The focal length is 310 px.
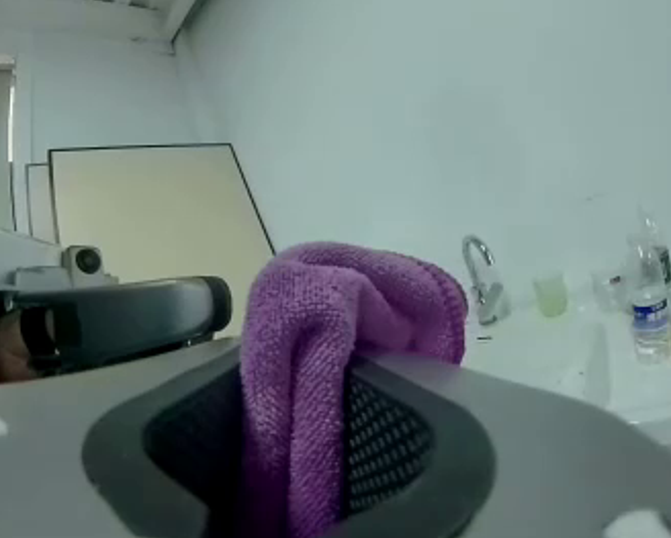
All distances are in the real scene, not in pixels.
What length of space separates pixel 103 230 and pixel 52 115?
796 mm

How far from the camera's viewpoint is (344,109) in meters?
1.027

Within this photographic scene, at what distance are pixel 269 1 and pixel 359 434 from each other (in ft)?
5.422

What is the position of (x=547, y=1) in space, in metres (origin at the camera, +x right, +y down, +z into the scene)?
(0.576, -0.638, 0.525)

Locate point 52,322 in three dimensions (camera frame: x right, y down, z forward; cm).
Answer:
(-12.5, 3.2, 11.1)

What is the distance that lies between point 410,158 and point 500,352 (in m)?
0.615

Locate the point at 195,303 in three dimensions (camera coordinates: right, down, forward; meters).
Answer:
(-0.057, 0.016, 0.122)

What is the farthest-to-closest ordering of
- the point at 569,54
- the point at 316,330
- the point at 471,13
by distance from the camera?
1. the point at 471,13
2. the point at 569,54
3. the point at 316,330

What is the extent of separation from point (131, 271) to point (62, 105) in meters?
1.038

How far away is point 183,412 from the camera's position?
70 millimetres

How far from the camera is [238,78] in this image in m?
1.325

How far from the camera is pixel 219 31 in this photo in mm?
1323

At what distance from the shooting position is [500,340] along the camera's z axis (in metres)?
0.794

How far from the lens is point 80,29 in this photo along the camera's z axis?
3.625ft

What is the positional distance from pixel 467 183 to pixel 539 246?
10.40 inches

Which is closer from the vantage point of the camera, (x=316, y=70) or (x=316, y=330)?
(x=316, y=330)

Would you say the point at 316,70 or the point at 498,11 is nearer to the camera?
the point at 498,11

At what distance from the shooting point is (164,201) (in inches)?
47.51

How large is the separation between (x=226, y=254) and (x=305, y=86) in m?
0.810

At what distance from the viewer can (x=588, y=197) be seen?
0.656 meters

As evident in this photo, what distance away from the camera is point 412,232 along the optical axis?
1010 mm

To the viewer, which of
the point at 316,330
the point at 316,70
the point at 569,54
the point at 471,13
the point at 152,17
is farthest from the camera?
the point at 152,17

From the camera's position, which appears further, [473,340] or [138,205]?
[138,205]
